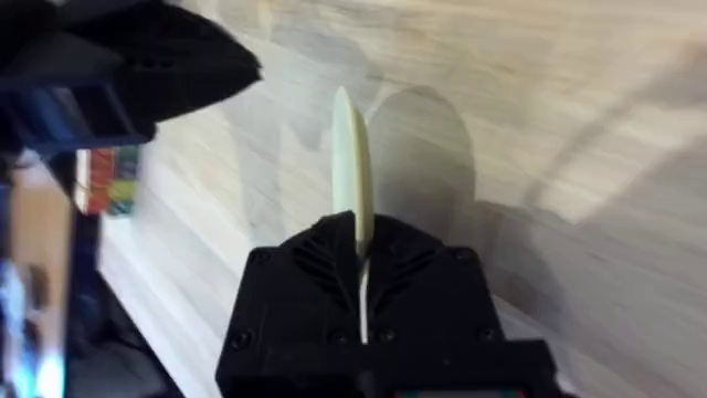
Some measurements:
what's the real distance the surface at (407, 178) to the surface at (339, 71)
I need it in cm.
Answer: Looks like 9.7 centimeters.
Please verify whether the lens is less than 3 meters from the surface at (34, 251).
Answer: Yes.
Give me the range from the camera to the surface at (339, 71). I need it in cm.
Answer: Around 29.7 centimeters.
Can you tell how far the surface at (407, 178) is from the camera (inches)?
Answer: About 10.5 inches.
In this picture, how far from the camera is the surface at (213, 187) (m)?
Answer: I'd estimate 0.428 meters.
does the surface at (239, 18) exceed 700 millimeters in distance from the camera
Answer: No.
